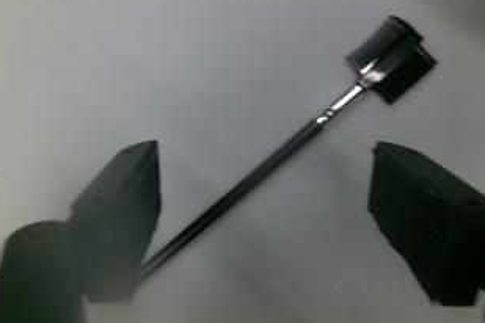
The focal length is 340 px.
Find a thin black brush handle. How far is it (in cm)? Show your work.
Pixel: (303, 137)
Edge pixels: (140, 276), (319, 123)
Span in pixels = √((319 - 140)² + (276 - 123)²) = 235 px
True span ≈ 10.3 cm
Depth = focal length × true span / span in pixels = 340 × 10.3 / 235 = 14.9 cm
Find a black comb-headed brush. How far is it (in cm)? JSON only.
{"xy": [391, 61], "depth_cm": 13.0}
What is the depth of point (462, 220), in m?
0.07
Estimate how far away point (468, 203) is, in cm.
6.7
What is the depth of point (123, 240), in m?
0.08
